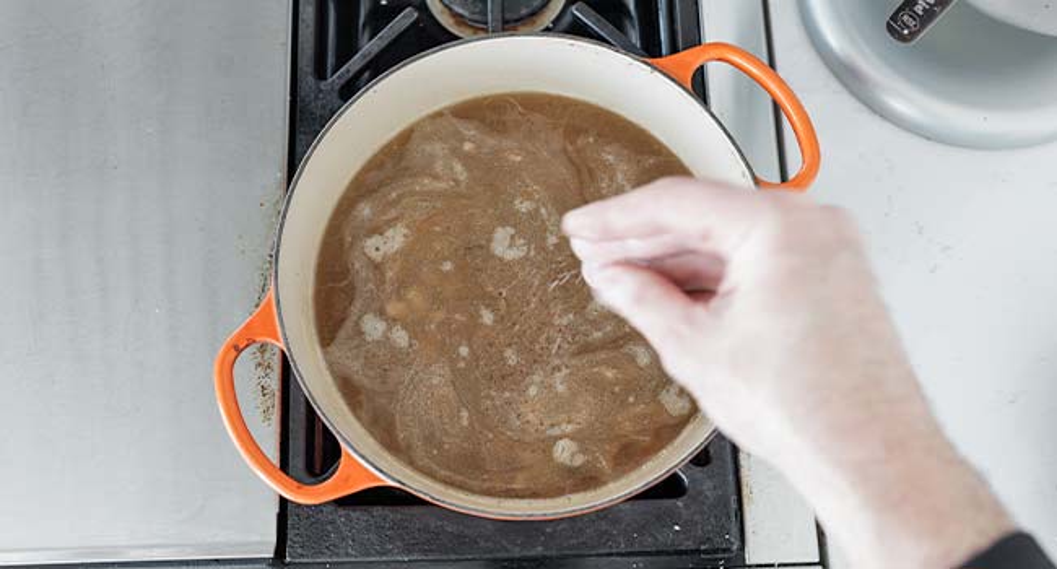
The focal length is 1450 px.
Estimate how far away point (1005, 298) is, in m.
0.84
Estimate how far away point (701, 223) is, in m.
0.60
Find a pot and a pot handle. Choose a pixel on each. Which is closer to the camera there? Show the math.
Pot: pixel (405, 108), depth ≈ 85.5 cm
Pot handle: pixel (246, 441), depth ≈ 74.2 cm
Compare the depths: 74.2 < 85.5
Closer: pot handle
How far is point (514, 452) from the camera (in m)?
0.81
